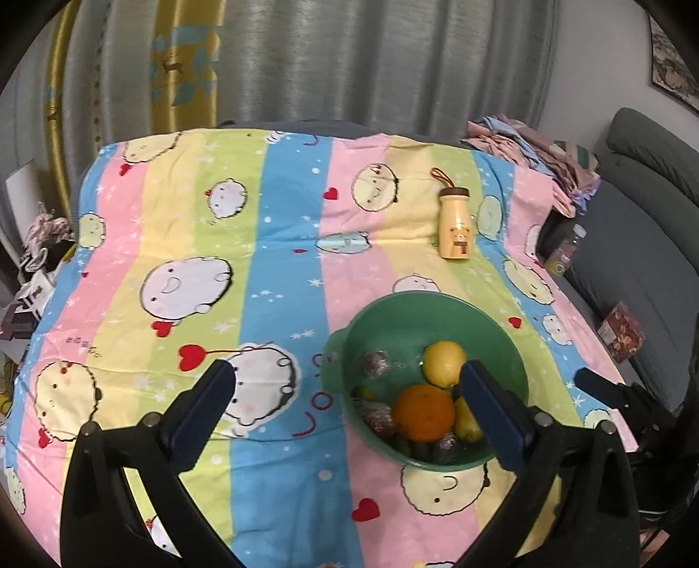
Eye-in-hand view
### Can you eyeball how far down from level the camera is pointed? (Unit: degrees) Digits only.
41

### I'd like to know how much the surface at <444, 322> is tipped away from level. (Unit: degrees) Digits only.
74

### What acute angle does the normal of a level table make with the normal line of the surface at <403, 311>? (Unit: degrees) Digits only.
75

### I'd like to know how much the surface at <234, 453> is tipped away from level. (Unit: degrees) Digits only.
0

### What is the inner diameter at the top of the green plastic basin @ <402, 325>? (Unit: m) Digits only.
0.197

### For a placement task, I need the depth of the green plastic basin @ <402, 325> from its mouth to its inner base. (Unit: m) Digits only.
0.073

